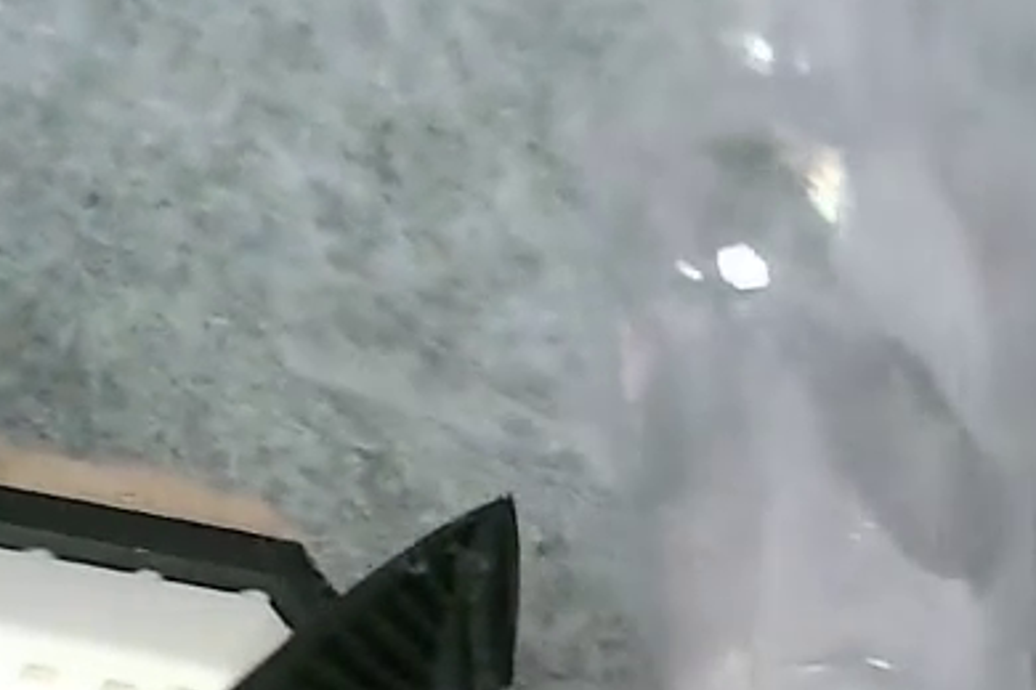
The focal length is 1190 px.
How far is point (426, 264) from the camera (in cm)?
14.2
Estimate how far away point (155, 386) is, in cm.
15.7
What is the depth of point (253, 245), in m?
0.144
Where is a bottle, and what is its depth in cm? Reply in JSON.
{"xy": [824, 486], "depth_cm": 15.1}
